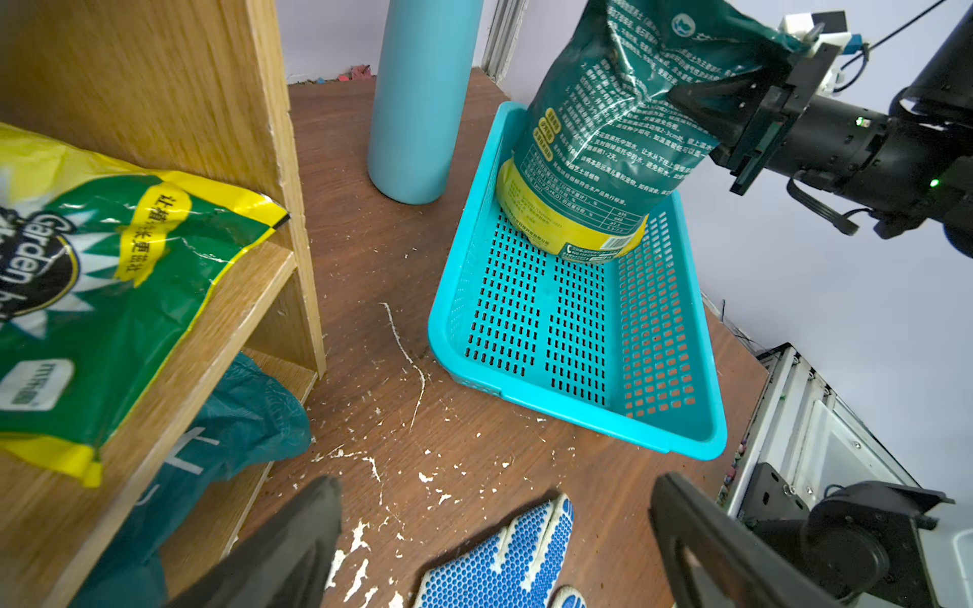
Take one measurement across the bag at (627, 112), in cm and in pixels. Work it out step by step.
Real span ≈ 16.4 cm
Opposite edges: (558, 56), (694, 166)
Span in pixels = √((694 − 558)² + (166 − 56)²) = 175 px
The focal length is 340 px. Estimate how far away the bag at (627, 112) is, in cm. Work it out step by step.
Depth = focal length × real span / span in pixels = 340 × 16.4 / 175 = 31.9 cm
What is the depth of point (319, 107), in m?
0.459
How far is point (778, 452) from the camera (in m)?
0.439
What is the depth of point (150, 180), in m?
0.120
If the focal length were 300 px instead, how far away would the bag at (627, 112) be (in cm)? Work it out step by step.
Depth = focal length × real span / span in pixels = 300 × 16.4 / 175 = 28.1 cm
